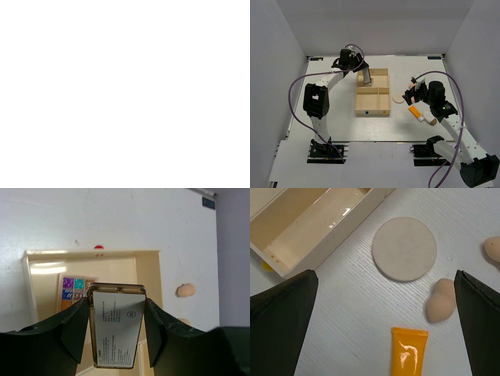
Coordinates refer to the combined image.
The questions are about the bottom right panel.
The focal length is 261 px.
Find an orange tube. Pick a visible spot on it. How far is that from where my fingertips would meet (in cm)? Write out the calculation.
Where the fingertips would meet: at (385, 277), depth ≈ 14.9 cm
Orange tube: at (407, 364), depth ≈ 31.4 cm
Forward = object depth - fingertip depth = 31.4 - 14.9 = 16.5 cm
Right of the fingertips ≈ 2.0 cm
Down from the fingertips ≈ 12.4 cm
Distance = sqrt(forward^2 + right^2 + down^2) = sqrt(16.5^2 + 2.0^2 + 12.4^2) = 20.7 cm
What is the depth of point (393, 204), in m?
0.379
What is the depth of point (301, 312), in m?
0.125
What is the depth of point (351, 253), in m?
0.354
